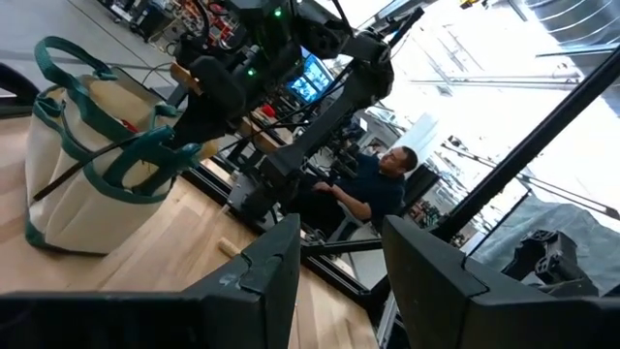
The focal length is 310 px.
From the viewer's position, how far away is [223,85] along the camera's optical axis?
31.2 centimetres

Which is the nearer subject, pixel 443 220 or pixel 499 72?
pixel 443 220

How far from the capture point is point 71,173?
269mm

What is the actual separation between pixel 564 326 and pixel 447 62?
175.90 inches

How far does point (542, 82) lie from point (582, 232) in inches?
63.48

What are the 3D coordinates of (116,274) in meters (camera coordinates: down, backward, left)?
(0.106, -0.338, 0.212)

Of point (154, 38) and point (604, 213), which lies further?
point (154, 38)

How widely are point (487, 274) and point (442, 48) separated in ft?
14.317

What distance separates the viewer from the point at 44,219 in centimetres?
28.7

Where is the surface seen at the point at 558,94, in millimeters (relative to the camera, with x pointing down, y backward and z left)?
(-741, -2788, -2215)

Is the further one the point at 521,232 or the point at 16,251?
the point at 521,232

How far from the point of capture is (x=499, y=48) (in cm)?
304.2

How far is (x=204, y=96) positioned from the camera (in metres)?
0.343

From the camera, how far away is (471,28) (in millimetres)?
3195

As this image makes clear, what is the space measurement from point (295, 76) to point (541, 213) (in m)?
2.330

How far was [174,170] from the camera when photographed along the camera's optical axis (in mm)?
294

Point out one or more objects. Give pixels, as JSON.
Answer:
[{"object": "person", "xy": [373, 189]}]

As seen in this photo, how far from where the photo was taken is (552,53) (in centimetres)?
250.2
